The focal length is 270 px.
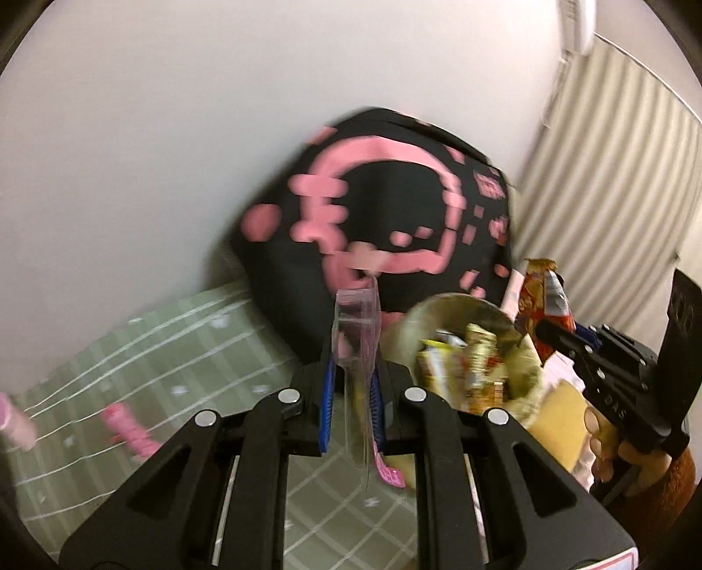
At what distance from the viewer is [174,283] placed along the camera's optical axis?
28.0 centimetres

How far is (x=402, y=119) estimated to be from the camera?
34.4 cm

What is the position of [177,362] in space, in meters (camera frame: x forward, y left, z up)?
(0.259, 0.200, -0.094)

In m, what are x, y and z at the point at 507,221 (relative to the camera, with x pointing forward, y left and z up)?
(0.878, -0.608, 0.230)

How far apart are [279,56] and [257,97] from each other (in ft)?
0.164

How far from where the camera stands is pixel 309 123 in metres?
0.278

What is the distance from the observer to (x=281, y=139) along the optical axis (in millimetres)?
268

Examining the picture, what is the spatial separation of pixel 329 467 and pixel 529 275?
11.46 inches

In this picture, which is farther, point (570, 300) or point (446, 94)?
point (570, 300)

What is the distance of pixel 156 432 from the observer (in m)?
0.215

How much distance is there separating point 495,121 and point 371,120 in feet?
2.068

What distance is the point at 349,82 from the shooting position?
26.9cm

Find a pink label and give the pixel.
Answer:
(356, 333)

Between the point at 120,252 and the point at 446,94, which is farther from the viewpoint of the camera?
the point at 446,94

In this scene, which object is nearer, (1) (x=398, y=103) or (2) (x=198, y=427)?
(2) (x=198, y=427)

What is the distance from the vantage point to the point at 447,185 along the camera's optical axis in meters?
0.397

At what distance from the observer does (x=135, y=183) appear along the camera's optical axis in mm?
177

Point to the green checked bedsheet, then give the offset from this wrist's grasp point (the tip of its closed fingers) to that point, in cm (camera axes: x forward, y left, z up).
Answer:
(176, 351), offset (12.8, 19.8, -4.5)

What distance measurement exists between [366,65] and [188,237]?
30.5 centimetres
